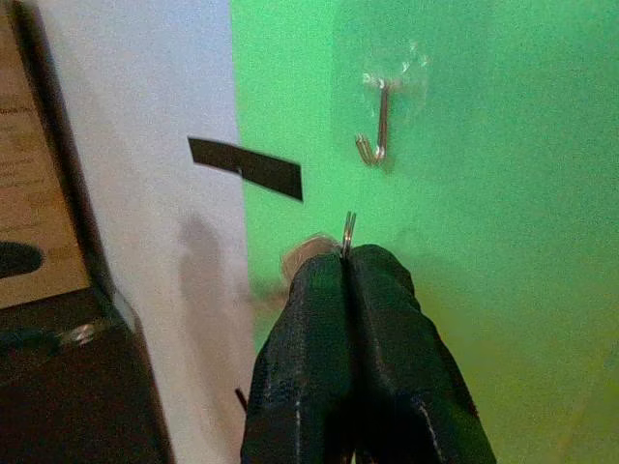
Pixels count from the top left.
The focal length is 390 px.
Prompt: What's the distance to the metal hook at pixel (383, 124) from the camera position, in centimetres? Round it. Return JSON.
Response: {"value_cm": 12}

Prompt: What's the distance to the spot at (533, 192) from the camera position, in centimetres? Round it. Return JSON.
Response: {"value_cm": 9}

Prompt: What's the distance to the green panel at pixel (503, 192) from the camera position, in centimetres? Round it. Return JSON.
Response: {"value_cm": 10}

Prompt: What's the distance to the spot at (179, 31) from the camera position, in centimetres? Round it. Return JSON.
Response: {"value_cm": 22}

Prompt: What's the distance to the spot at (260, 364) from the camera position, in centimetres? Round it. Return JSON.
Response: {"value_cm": 7}

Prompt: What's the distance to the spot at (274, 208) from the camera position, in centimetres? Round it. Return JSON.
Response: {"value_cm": 20}

